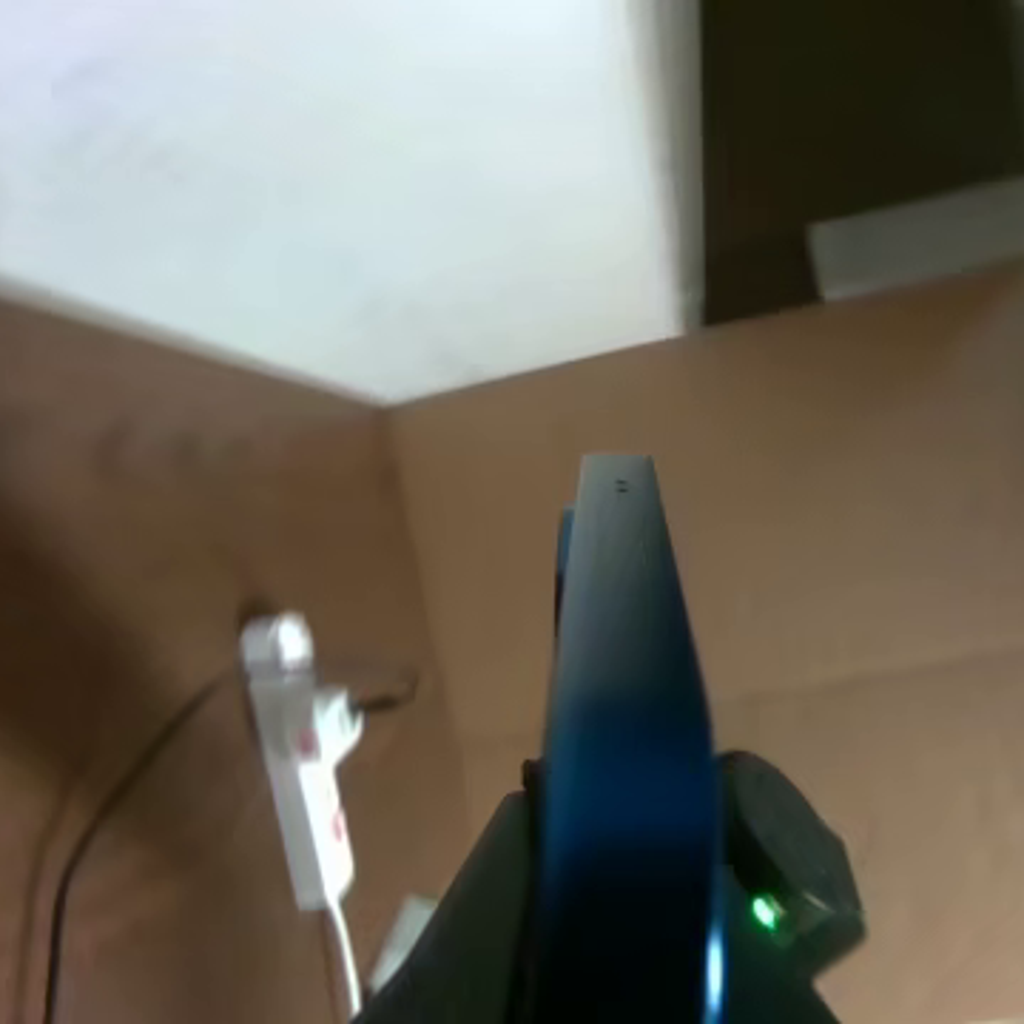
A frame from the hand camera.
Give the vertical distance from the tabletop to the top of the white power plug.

Its top is 2.2 in up.

